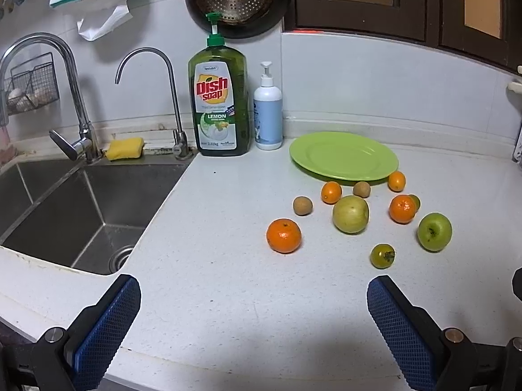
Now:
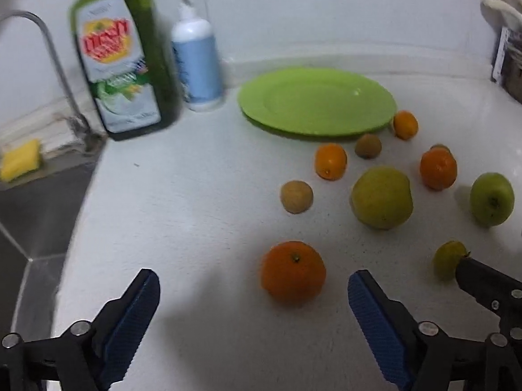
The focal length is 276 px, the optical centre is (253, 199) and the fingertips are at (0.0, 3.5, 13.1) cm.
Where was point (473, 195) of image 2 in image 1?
[420, 226]
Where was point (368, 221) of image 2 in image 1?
[338, 226]
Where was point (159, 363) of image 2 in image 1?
[197, 264]
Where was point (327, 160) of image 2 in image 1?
[328, 191]
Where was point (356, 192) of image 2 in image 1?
[334, 207]
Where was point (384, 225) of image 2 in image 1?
[346, 229]
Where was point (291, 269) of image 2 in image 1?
[281, 229]
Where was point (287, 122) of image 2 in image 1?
[315, 166]
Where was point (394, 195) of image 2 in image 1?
[353, 209]
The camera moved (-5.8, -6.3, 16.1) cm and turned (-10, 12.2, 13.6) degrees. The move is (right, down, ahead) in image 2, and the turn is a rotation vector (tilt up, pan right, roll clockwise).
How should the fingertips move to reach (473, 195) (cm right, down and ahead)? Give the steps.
In image 1: (420, 226)
Lens distortion: too large to triangulate
Estimated depth: about 19.5 cm
Right of the camera: about 20.3 cm
Down from the camera: about -0.4 cm
Offset = (right, down, depth) - fingertips = (20.3, -0.4, 19.5) - (0.0, 3.5, 13.1) = (20.3, -3.9, 6.4) cm
Would closing now pinch that exact spot? no
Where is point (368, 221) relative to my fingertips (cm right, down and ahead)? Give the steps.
In image 1: (338, 226)
Lens distortion: small
Corrected for the turn = (338, 226) rotated by (10, -12.2, -13.6) degrees = (275, 165)
Shift in x = 275 - 368 = -93 px
Pixels from centre = 275 - 253 = 22 px
Depth = (focal length * move right - pixels from centre * move ahead) / shift = (276 * (-5.8) - 22 * 16.1) / (-93) = (-1600.8 - 354.2) / (-93) = -1955 / (-93) = 21.0 cm
Right of the camera: about 9.4 cm
Down from the camera: about 1.8 cm
Offset = (right, down, depth) - fingertips = (9.4, 1.8, 21.0) - (0.0, 3.5, 13.1) = (9.4, -1.7, 7.9) cm
Would closing now pinch that exact spot? no
